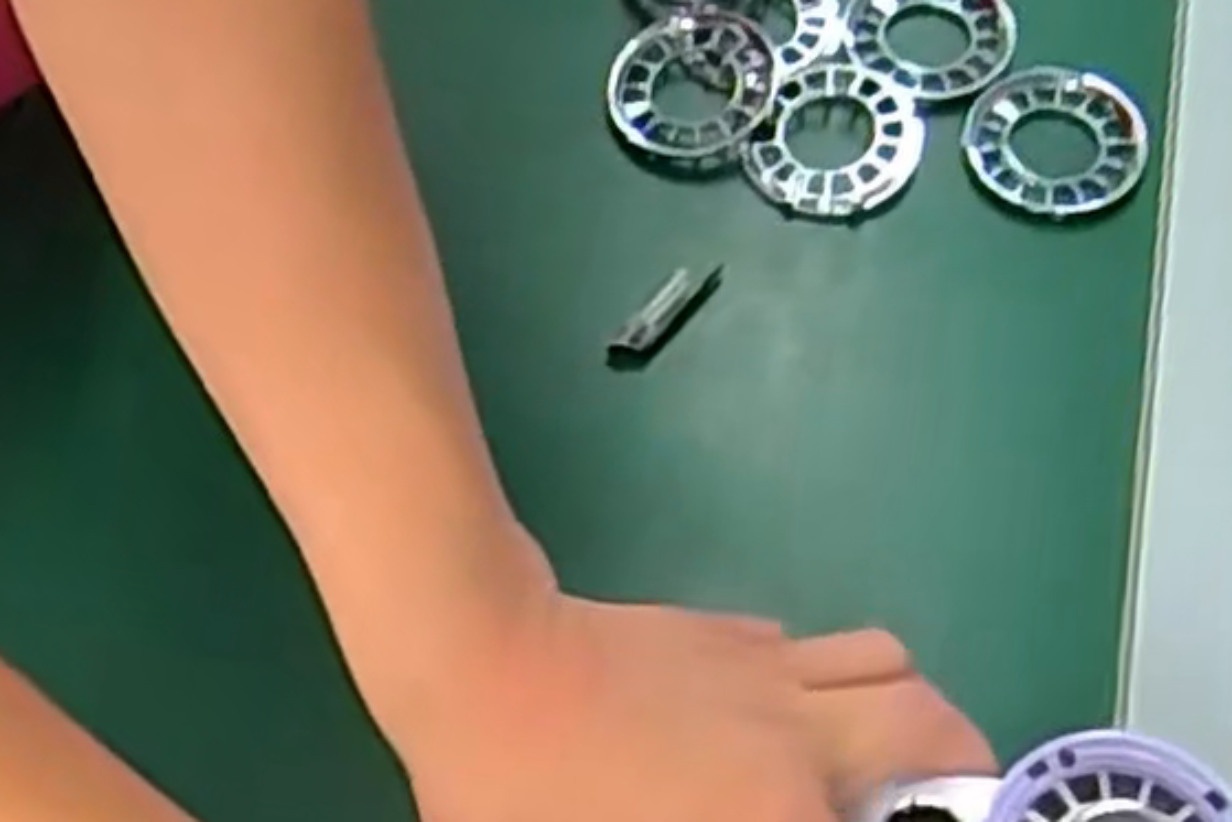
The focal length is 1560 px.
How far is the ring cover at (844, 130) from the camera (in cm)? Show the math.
Opposite edges: (873, 69), (789, 218)
Real span ≈ 5.9 cm
Span in pixels = √((873 − 789)² + (218 − 69)²) = 171 px
Depth = focal length × real span ÷ span in pixels = 1560 × 5.9 ÷ 171 = 53.8 cm
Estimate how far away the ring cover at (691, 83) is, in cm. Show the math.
Opposite edges: (604, 91), (776, 91)
Real span ≈ 6.2 cm
Span in pixels = 776 − 604 = 172 px
Depth = focal length × real span ÷ span in pixels = 1560 × 6.2 ÷ 172 = 56.2 cm
